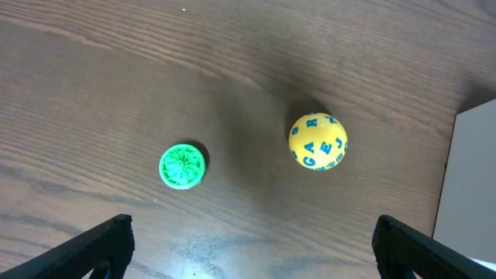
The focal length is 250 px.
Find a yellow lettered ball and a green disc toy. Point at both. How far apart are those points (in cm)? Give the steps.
Yellow lettered ball: at (318, 141), depth ≈ 26.1 cm
Green disc toy: at (184, 166), depth ≈ 28.7 cm
Difference across the image ≈ 14.9 cm
Depth difference = 28.7 - 26.1 = 2.6 cm
Distance = sqrt(difference across the image^2 + depth difference^2) = sqrt(14.9^2 + 2.6^2) = 15.1 cm
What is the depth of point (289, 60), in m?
0.353
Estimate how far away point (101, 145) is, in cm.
31.3
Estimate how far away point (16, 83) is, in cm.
32.8
